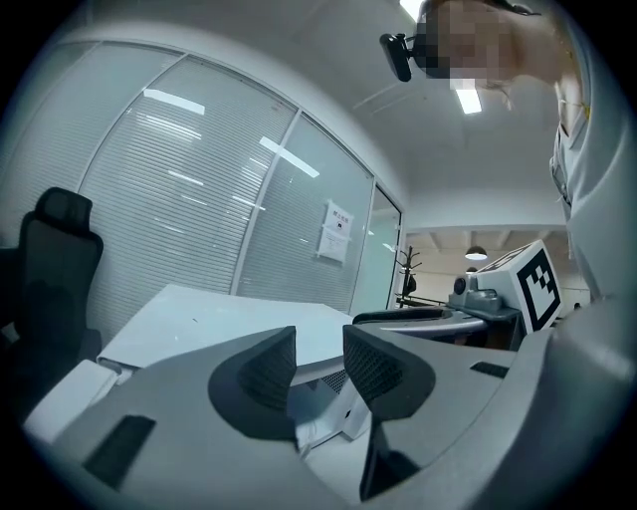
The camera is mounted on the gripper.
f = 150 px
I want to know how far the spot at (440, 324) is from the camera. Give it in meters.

Approx. 0.09 m

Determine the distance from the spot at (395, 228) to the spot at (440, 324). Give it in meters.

Approx. 2.24 m

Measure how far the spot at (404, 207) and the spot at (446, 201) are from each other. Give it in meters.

Approx. 0.66 m

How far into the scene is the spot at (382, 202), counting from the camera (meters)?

Approx. 1.77 m

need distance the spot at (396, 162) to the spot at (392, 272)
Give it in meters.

Approx. 1.68 m

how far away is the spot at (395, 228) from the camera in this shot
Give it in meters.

Approx. 2.03 m

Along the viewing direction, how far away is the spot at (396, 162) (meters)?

Approx. 1.96 m

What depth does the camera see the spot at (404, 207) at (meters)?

Approx. 2.11 m

